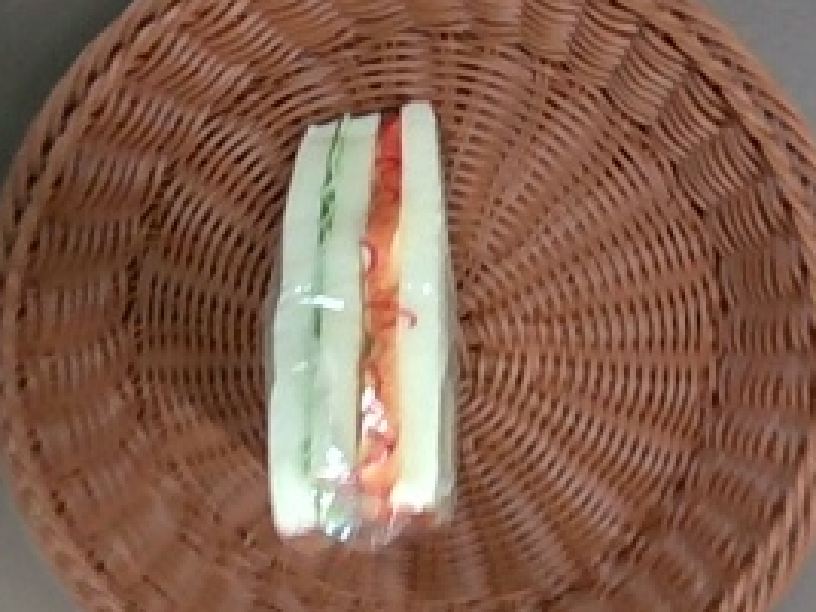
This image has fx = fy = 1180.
If I'm setting the round reddish-brown basket seen at (683, 275) down, will it need less room than the sandwich?
no
Comparing the round reddish-brown basket seen at (683, 275) with the sandwich, is it an error to call the round reddish-brown basket seen at (683, 275) the larger one?
no
